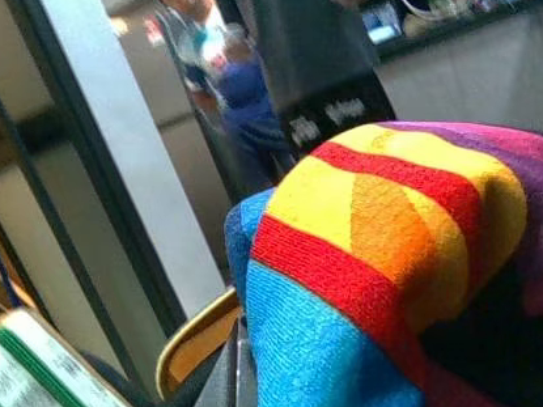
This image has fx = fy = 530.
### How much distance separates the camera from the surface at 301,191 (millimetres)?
The surface at 301,191 sits about 71 mm away.

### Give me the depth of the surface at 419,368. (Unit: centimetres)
The camera is 6.4 cm from the surface at 419,368.

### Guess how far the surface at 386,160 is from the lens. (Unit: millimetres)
Somewhere near 72 mm.

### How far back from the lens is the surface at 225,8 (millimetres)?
Depth: 1220 mm.

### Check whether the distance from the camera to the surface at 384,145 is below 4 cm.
no

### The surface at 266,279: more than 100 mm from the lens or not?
no

